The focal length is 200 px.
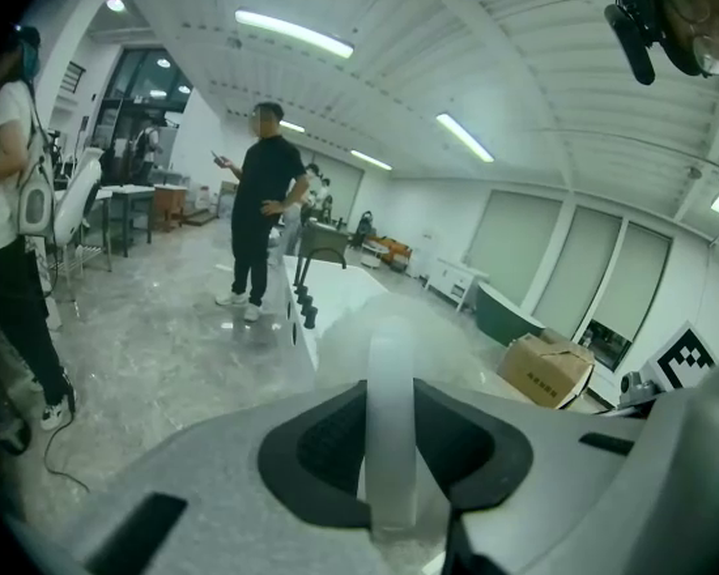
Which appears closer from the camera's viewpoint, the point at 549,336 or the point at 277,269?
the point at 549,336

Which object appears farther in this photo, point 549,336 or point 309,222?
point 309,222

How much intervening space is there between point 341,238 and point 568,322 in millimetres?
3757

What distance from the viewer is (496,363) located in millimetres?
2004

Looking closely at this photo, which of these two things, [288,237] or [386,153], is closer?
[288,237]

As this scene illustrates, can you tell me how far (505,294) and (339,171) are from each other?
20.237ft

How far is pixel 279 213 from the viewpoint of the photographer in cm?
151.0

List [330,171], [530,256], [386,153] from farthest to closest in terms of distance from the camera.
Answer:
[330,171], [386,153], [530,256]

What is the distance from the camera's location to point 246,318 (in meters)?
1.598

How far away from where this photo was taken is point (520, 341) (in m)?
1.646

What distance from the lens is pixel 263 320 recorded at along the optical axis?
5.483 feet

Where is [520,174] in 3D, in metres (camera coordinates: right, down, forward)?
(2.929, -2.132, 2.654)

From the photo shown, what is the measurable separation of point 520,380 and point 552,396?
0.359 meters

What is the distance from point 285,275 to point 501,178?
14.358ft

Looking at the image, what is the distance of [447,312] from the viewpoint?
318.5 cm

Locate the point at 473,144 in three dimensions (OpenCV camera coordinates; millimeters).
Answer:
(1561, -2050, 2150)

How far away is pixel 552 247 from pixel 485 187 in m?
2.000

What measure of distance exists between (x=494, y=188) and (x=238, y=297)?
4822mm

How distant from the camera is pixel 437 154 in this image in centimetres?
364.7

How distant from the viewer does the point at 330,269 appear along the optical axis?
175.7 centimetres

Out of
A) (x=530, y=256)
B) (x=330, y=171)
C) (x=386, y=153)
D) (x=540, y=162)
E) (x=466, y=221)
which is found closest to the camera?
(x=540, y=162)

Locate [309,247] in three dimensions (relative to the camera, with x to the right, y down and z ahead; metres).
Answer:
(-0.688, -0.539, 2.660)

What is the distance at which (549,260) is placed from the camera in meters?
2.414
